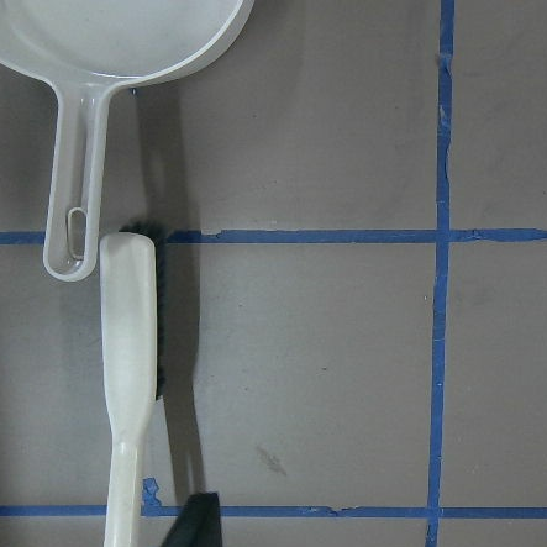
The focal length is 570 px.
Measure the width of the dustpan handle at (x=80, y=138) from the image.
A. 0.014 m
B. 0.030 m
B. 0.030 m
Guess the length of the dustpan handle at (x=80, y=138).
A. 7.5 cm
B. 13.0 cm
B. 13.0 cm
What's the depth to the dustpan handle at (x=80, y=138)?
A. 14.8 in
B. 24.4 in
A. 14.8 in
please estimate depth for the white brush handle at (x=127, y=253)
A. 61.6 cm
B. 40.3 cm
B. 40.3 cm
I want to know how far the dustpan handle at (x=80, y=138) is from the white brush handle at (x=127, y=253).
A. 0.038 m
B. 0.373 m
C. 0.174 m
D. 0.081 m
D. 0.081 m
